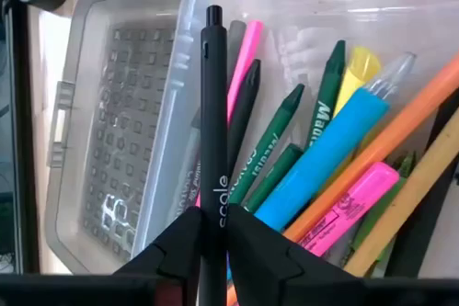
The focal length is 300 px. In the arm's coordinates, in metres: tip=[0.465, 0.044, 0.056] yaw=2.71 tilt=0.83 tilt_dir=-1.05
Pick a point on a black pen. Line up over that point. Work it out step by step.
Black pen: at (212, 138)
Going straight down, the gripper lands at: (262, 215)
Error right in the picture ≈ 0.007 m, after correcting for the viewing angle (in raw pixels, the point is left of the landing spot)
Error up in the picture ≈ 0.028 m
Picture right, in the arm's axes = (cos(yaw), sin(yaw)) = (cos(2.71), sin(2.71)) = (-0.908, 0.418)
Picture up, in the arm's axes = (-sin(yaw), cos(yaw)) = (-0.418, -0.908)
Move = error right · picture right + error up · picture up = 0.007 · (-0.908, 0.418) + 0.028 · (-0.418, -0.908) = (-0.018, -0.022) m
New position = tip + move = (0.465, 0.044) + (-0.018, -0.022) = (0.447, 0.022) m
Distance to move = √((-0.018)² + (-0.022)²) = 0.028 m
Lined up already (within 0.02 m)? 0.028 ≥ 0.02, so no
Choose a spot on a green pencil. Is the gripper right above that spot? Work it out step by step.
Green pencil: at (322, 105)
Going straight down, the gripper lands at: (262, 215)
Error right in the picture ≈ 0.026 m
Error up in the picture ≈ 0.048 m
Picture right, in the arm's axes = (cos(yaw), sin(yaw)) = (cos(2.71), sin(2.71)) = (-0.908, 0.418)
Picture up, in the arm's axes = (-sin(yaw), cos(yaw)) = (-0.418, -0.908)
Move = error right · picture right + error up · picture up = 0.026 · (-0.908, 0.418) + 0.048 · (-0.418, -0.908) = (-0.044, -0.033) m
New position = tip + move = (0.465, 0.044) + (-0.044, -0.033) = (0.421, 0.011) m
Distance to move = √((-0.044)² + (-0.033)²) = 0.055 m
Lined up (within 0.02 m)? 0.055 ≥ 0.02, so no
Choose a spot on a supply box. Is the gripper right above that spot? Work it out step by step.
Supply box: at (120, 138)
Going straight down, the gripper lands at: (262, 215)
Error right in the picture ≈ -0.134 m
Error up in the picture ≈ 0.056 m
Picture right, in the arm's axes = (cos(yaw), sin(yaw)) = (cos(2.71), sin(2.71)) = (-0.908, 0.418)
Picture up, in the arm's axes = (-sin(yaw), cos(yaw)) = (-0.418, -0.908)
Move = error right · picture right + error up · picture up = -0.134 · (-0.908, 0.418) + 0.056 · (-0.418, -0.908) = (0.098, -0.107) m
New position = tip + move = (0.465, 0.044) + (0.098, -0.107) = (0.563, -0.063) m
Distance to move = √(0.098² + (-0.107)²) = 0.145 m
Lined up (within 0.02 m)? 0.145 ≥ 0.02, so no
